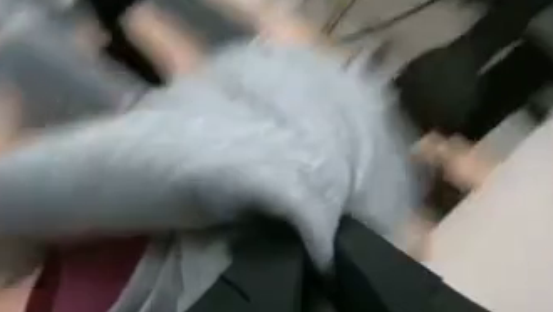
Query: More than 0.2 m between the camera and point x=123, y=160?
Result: No
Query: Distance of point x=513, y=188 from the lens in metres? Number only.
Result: 0.53
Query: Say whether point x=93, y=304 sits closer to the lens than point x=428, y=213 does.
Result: Yes
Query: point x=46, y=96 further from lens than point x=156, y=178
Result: Yes
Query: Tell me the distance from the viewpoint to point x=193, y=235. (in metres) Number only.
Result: 0.10
